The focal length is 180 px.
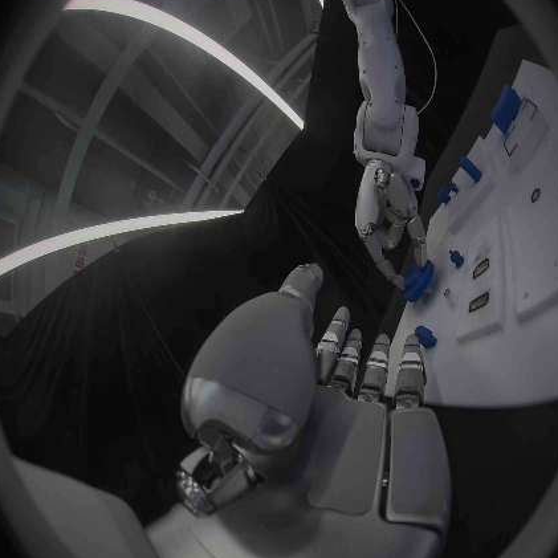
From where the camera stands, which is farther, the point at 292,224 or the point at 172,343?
the point at 292,224

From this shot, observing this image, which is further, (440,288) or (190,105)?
(190,105)

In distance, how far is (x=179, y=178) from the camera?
93.83 inches

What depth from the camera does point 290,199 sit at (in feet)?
4.866

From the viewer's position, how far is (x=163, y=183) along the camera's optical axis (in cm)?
224.0

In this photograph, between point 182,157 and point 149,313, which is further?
point 182,157

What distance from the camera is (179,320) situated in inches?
26.13

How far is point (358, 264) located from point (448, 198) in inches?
38.22

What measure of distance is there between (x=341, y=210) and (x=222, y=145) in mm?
2045

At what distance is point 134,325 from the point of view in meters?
0.550

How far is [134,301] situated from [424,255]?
2.922ft

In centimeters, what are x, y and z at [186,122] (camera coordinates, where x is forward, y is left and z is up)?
(190.6, 126.4, 165.4)

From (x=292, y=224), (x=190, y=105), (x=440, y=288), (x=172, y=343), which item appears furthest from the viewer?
(x=190, y=105)

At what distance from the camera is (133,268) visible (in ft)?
2.286

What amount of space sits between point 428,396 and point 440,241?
21.8 cm

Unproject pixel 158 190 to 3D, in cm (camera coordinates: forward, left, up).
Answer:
(223.9, 179.7, 103.8)

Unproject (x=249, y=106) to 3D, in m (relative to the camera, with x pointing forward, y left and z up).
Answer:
(2.229, 0.468, 2.050)

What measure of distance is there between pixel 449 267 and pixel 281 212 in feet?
4.428

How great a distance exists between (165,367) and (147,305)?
23.5 cm

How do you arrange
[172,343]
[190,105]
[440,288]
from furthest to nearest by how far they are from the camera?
[190,105] > [172,343] > [440,288]

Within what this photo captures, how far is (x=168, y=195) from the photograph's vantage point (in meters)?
2.381

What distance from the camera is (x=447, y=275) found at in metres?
0.167

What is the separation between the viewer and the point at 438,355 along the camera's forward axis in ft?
0.414
